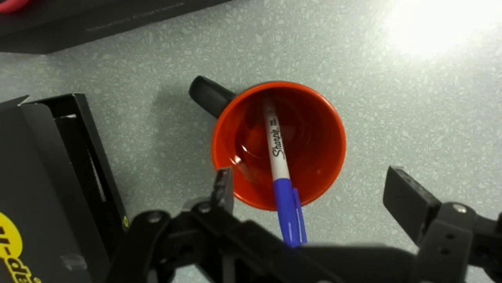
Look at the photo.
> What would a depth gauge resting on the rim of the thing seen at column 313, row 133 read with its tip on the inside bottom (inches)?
about 3.1 inches
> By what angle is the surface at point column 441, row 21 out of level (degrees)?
about 0 deg
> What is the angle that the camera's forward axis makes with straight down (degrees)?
about 14 deg
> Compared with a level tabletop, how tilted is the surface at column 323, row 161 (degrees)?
about 85 deg
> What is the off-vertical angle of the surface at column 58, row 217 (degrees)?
about 80 deg
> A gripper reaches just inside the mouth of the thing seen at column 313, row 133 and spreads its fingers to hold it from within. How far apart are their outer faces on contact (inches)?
about 3.3 inches
